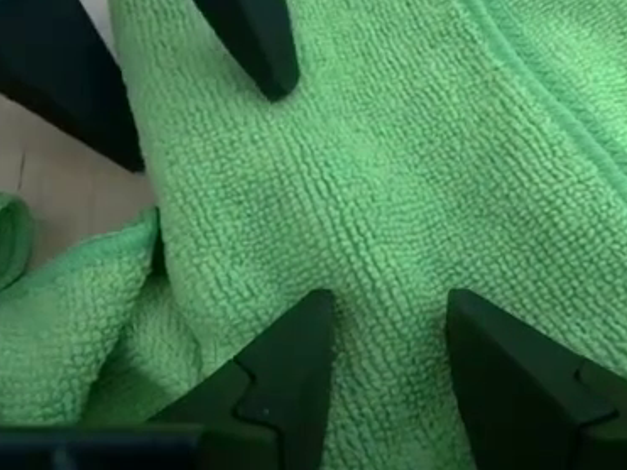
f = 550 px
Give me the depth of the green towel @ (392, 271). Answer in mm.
About 109 millimetres from the camera.
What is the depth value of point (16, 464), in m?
The depth is 0.036 metres.
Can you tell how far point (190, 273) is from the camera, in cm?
The depth is 11.2 centimetres.
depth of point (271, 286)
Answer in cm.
11.1 centimetres.
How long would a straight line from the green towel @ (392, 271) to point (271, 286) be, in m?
roughly 0.024 metres
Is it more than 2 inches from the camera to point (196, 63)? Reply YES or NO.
YES
